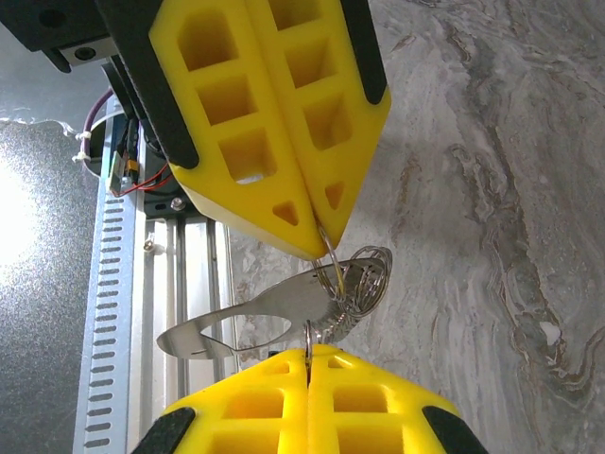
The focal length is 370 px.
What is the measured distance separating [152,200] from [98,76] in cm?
20.1

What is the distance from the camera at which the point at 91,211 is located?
1.221 ft

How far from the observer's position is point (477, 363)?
12.93 inches

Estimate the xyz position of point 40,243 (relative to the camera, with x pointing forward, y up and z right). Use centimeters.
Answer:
(35.4, -1.6, -25.5)

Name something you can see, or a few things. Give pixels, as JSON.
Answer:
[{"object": "keyring", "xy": [364, 279]}]

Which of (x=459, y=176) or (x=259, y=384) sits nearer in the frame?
(x=259, y=384)

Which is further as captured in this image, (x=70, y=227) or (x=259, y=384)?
(x=70, y=227)

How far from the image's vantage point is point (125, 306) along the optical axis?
13.06 inches

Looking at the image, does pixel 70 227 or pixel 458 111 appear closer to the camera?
pixel 70 227

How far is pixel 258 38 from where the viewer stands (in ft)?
0.25

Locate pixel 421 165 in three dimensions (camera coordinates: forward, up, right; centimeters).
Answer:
(42.3, 7.2, 13.5)

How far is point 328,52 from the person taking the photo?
0.08 metres

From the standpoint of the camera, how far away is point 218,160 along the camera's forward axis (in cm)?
7.6

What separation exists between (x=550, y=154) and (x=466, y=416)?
1.065ft

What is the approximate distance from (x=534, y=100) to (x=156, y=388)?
55.1cm

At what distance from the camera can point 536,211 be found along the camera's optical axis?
1.327ft

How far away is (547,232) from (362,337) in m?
0.24

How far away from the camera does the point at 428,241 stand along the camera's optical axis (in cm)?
37.9
